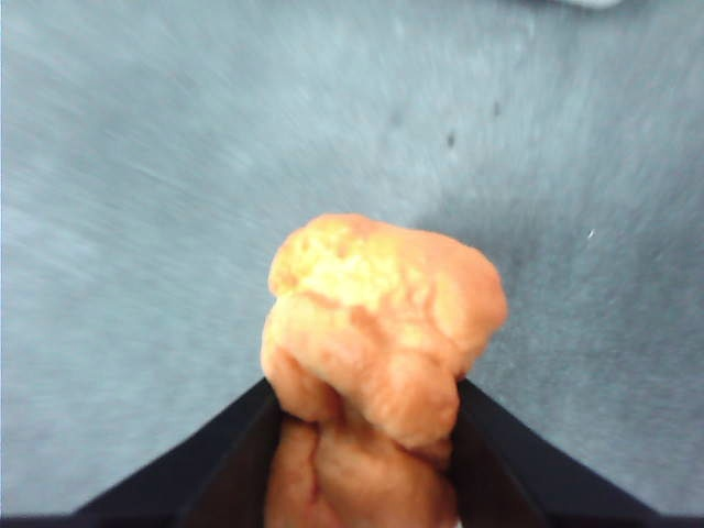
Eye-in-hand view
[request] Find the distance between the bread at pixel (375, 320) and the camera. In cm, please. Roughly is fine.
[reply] The camera is 9cm from the bread at pixel (375, 320).
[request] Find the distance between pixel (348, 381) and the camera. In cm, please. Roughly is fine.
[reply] The camera is 9cm from pixel (348, 381).
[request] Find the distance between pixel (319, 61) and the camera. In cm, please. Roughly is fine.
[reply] The camera is 22cm from pixel (319, 61).
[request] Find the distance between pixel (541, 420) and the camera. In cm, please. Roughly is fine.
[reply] The camera is 18cm from pixel (541, 420).
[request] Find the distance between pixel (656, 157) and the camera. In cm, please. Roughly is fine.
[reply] The camera is 19cm from pixel (656, 157).
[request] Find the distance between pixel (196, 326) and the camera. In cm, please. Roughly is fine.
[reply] The camera is 20cm from pixel (196, 326).
